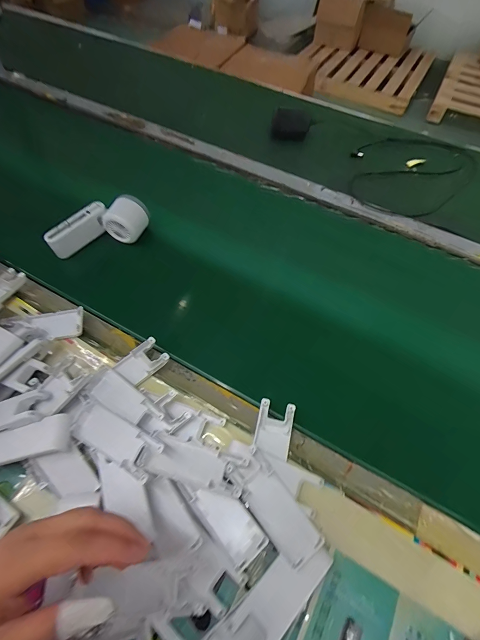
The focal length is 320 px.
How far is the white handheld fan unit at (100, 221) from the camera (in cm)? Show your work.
Opposite edges: (43, 238), (149, 214)
Real size ~ 17.7 cm
Size in the image = sqrt((149 - 43)**2 + (238 - 214)**2) = 109 px
Distance from the camera = focal length * real size / size in the image = 320 * 17.7 / 109 = 52.0 cm
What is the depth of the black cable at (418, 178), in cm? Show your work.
Opposite edges: (350, 154), (475, 174)
Real size ~ 26.0 cm
Size in the image = sqrt((475 - 350)**2 + (174 - 154)**2) = 127 px
Distance from the camera = focal length * real size / size in the image = 320 * 26.0 / 127 = 65.5 cm
